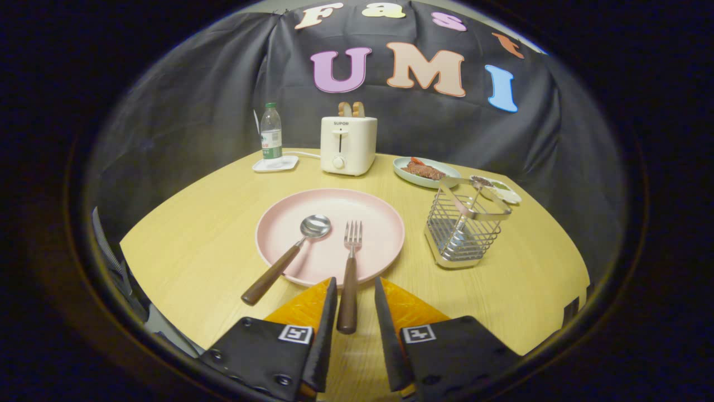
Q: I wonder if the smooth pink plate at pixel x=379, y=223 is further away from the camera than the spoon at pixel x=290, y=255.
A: yep
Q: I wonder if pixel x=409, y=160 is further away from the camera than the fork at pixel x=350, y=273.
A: yep
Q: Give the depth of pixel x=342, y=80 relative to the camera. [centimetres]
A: Approximately 62.3 centimetres.
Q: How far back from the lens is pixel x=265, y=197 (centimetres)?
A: About 35.2 centimetres from the camera.
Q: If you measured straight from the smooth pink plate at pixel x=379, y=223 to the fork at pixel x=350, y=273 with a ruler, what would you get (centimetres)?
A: The distance is about 13.3 centimetres.
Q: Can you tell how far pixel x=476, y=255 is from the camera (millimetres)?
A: It's about 205 millimetres away.
